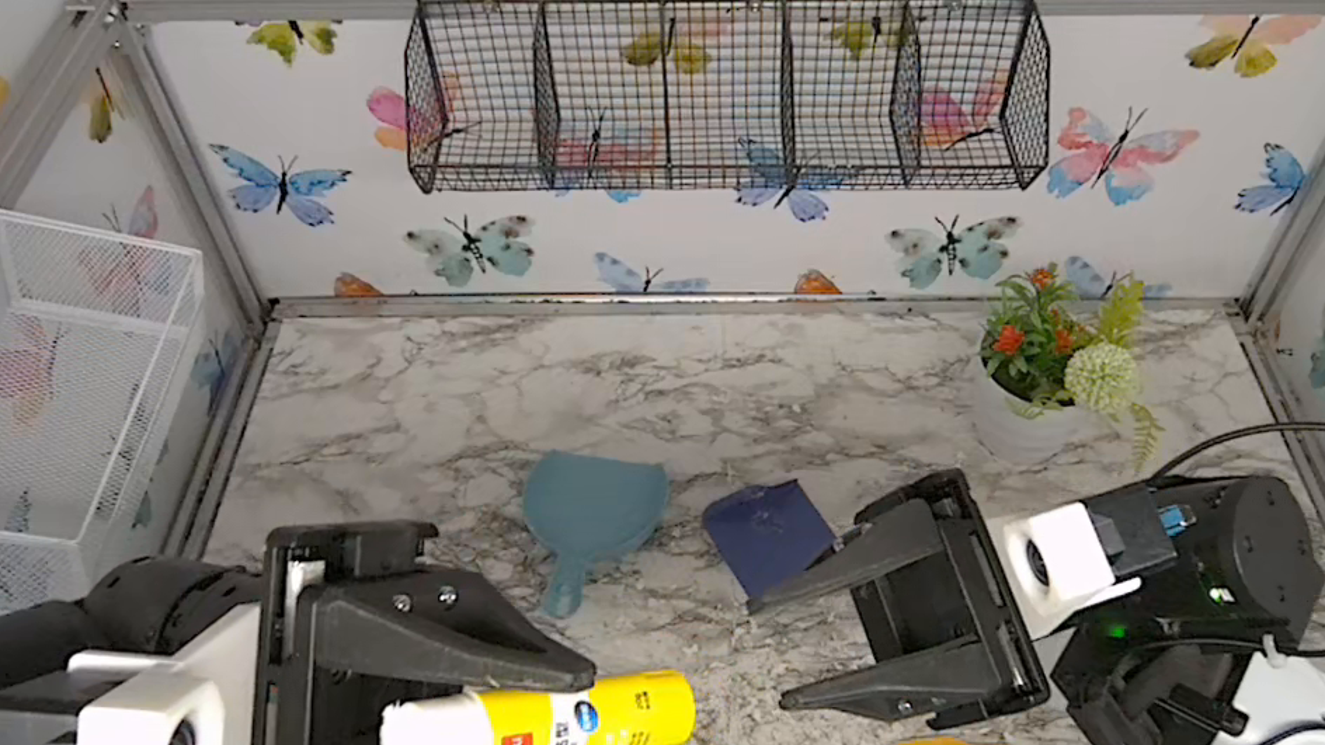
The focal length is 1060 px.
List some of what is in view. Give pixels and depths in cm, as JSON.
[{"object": "artificial flowers in white pot", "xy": [1044, 348], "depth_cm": 99.1}]
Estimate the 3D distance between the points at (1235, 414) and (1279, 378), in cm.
13.4
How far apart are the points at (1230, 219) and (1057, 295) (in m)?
0.321
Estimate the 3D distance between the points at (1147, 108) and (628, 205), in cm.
55.2
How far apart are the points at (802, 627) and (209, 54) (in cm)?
79.1
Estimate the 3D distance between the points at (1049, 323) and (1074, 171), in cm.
24.5
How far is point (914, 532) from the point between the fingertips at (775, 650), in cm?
7.3
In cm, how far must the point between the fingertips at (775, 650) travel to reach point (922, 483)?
10.0
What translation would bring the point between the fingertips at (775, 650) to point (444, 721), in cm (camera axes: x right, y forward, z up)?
-11.5, -4.5, -1.4
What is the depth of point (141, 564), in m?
0.398
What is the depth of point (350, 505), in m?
1.062
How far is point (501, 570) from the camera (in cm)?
101.9
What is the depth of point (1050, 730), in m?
0.919
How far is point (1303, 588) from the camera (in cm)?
43.2
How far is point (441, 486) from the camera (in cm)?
107.9
